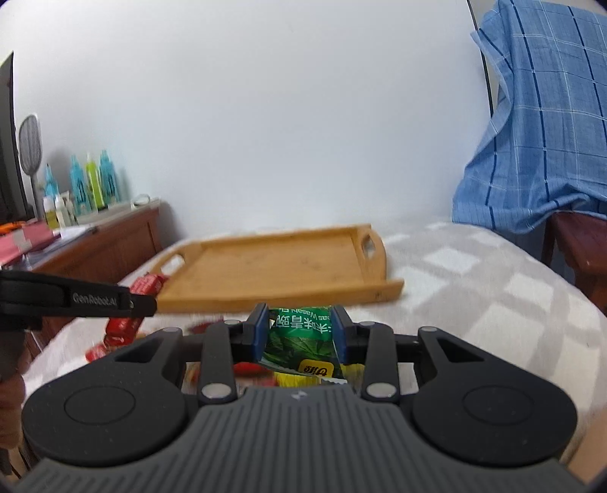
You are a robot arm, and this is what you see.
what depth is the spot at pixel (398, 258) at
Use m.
0.442 m, roughly.
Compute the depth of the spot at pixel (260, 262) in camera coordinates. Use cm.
Approximately 47.0 cm.
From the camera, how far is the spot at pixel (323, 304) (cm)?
I'd say 32.5 cm.
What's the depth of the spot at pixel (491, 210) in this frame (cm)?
Depth: 56.6 cm.
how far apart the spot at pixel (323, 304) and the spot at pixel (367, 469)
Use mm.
The distance is about 293 mm.
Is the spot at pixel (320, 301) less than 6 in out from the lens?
No
